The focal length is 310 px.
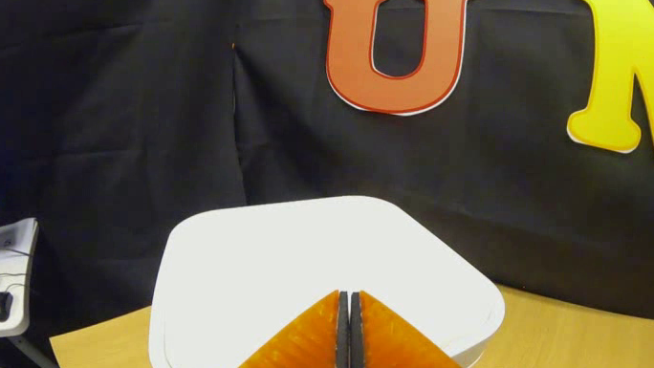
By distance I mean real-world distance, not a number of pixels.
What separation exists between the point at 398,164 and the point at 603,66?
38.9 cm

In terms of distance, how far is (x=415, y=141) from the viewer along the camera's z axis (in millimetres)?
488

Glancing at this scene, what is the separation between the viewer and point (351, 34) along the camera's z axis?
521 millimetres

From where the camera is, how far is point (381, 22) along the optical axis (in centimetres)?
47.3

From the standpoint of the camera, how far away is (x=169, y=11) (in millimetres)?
556

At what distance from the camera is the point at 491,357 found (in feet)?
1.100

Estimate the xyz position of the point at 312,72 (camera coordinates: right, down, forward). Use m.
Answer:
(-0.035, -0.264, 0.599)

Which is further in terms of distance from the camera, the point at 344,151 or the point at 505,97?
the point at 344,151

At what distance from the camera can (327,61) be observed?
0.575 m

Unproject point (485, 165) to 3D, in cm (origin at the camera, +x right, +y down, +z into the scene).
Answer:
(23.8, -3.2, 41.8)

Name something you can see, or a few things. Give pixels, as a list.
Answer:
- bin lid (320, 259)

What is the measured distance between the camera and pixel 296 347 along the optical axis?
9.6 centimetres

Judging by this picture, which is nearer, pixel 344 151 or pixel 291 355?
pixel 291 355

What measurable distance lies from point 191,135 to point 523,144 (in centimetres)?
71.1

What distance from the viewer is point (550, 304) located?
40.6 centimetres

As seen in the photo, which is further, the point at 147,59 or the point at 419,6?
the point at 147,59

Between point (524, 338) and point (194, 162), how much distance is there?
82.9 cm

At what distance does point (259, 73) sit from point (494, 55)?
0.510m
